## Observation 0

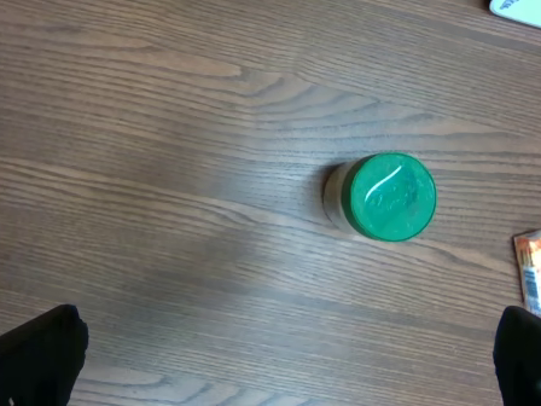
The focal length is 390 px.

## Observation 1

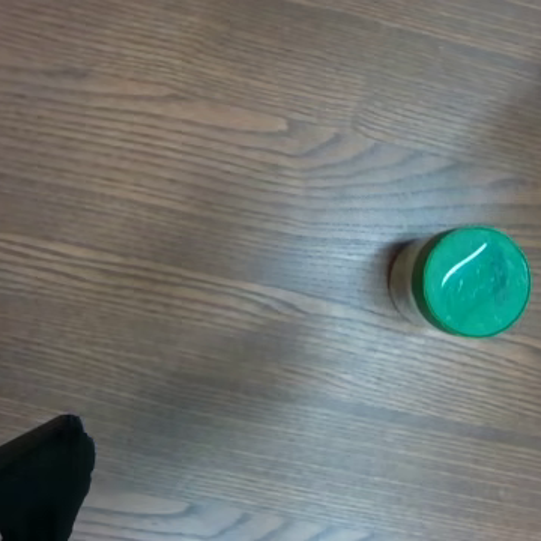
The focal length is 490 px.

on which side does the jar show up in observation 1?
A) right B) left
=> A)
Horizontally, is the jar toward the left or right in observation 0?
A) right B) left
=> A)
